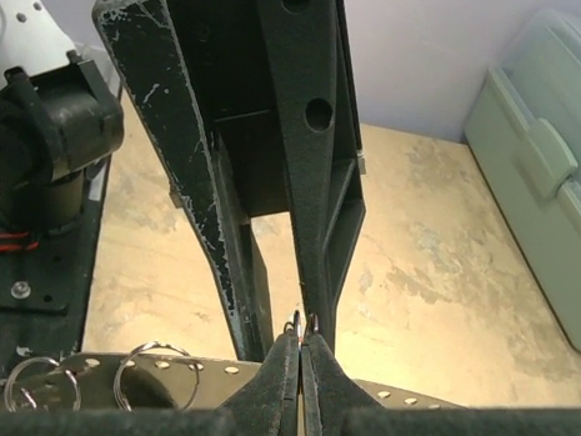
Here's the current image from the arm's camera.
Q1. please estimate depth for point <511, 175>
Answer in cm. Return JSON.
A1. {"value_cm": 68.9}

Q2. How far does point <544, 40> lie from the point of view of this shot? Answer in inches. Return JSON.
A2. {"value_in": 27.1}

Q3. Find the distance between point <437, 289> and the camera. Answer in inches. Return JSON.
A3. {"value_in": 22.6}

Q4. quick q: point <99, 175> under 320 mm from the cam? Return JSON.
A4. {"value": false}

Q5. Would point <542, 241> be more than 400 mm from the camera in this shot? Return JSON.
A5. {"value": true}

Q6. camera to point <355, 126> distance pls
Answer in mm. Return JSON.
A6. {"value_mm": 207}

